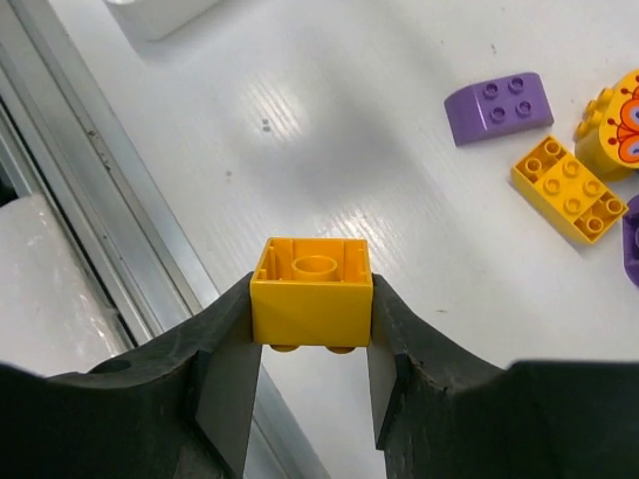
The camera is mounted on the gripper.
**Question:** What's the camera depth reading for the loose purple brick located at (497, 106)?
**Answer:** about 270 millimetres

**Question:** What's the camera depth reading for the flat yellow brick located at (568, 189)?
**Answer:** about 262 millimetres

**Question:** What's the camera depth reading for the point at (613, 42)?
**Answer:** about 291 millimetres

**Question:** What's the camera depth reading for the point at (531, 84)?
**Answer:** about 274 millimetres

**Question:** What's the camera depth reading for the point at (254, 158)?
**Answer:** about 302 millimetres

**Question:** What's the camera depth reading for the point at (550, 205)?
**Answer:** about 264 millimetres

